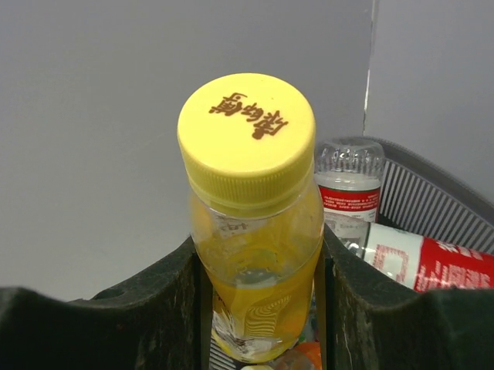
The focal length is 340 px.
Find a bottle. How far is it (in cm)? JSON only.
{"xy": [245, 130], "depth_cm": 7.8}
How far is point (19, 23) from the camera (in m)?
0.236
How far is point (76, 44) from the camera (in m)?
0.263
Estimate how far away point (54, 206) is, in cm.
34.5
